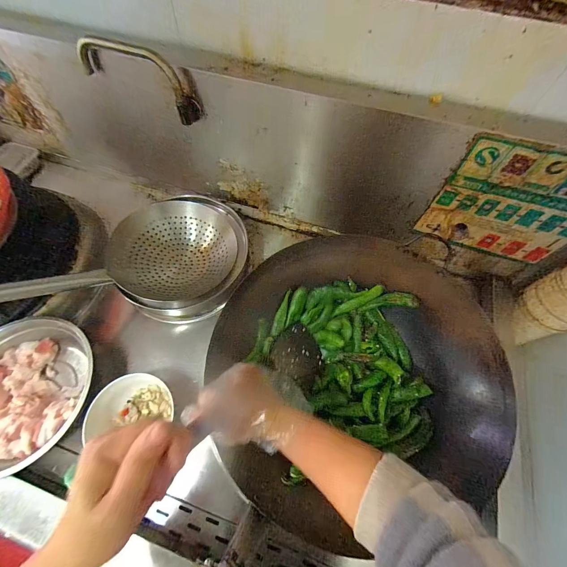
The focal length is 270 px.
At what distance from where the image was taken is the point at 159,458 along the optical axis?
0.201 m

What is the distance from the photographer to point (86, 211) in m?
0.714

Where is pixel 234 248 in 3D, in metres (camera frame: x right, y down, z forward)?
(-0.118, -0.084, 0.654)

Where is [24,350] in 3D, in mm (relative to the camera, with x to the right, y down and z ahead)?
(-548, 142, 576)

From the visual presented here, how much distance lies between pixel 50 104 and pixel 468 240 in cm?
98.6

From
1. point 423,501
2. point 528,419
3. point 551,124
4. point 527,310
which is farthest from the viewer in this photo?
point 528,419

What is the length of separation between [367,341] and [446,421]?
6.41 inches

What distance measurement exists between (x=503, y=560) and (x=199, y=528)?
17.85 inches

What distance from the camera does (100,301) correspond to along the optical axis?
27.05 inches

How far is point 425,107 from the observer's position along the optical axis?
438 millimetres

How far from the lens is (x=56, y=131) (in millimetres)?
707

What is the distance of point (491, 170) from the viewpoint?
43.8cm

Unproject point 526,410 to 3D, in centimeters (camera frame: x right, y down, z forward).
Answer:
(61.6, 32.4, 69.0)

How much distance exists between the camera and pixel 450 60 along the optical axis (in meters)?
0.395

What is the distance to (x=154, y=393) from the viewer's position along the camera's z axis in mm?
545

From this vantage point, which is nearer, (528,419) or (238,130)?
(238,130)

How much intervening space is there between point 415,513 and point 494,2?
0.582 m

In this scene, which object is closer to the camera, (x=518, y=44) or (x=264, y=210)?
(x=518, y=44)

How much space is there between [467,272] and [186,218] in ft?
2.308

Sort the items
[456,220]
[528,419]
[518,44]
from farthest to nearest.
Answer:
[528,419]
[456,220]
[518,44]

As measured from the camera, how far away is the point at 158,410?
0.525 meters

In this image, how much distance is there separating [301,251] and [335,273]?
8.0 centimetres
